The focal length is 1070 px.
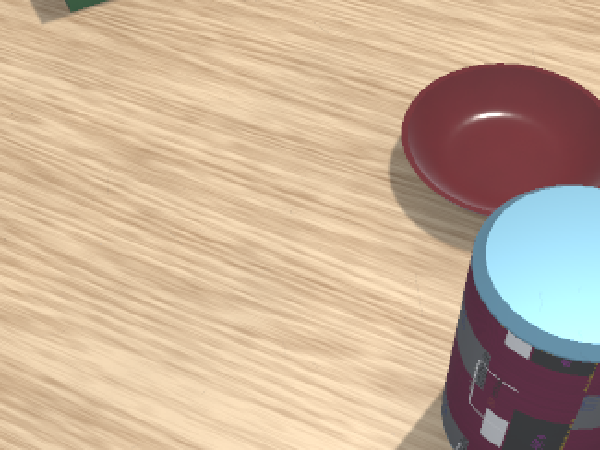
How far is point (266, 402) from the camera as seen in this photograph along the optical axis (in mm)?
456

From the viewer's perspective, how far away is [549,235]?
0.372 metres

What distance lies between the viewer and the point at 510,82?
0.558m

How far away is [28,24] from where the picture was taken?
2.012ft

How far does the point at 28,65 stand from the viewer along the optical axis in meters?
0.592

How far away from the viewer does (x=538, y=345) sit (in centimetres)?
34.9

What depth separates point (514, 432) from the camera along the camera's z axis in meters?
0.392

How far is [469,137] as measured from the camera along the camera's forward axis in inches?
21.56
